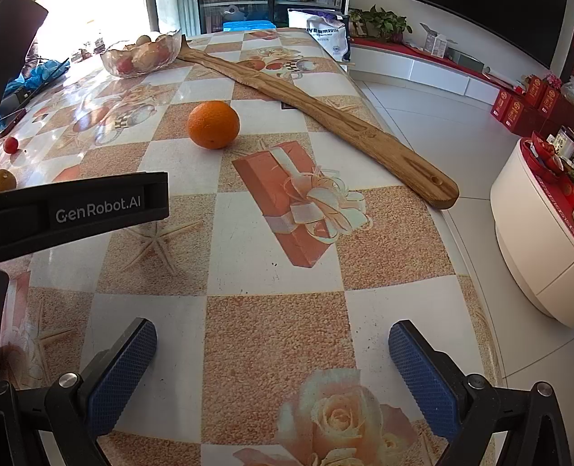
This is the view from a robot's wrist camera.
Q: What is the depth value of the spot at pixel (185, 272)? Tell me briefly.
A: Estimated at 12.8 cm.
Q: closest to cam between the spot at pixel (205, 206) and the spot at pixel (316, 16)? Tell me briefly.
A: I'd say the spot at pixel (205, 206).
Q: Assess if the spot at pixel (431, 279) is at a larger distance from the camera than the spot at pixel (480, 263). Reply YES or NO.
A: NO.
Q: Which is the more faraway one, the spot at pixel (261, 329) or the spot at pixel (169, 50)? Tell me briefly.
A: I'd go with the spot at pixel (169, 50).
Q: How far off is the spot at pixel (316, 16) from the spot at pixel (205, 206)? Tell me briefly.
A: 161.0 cm
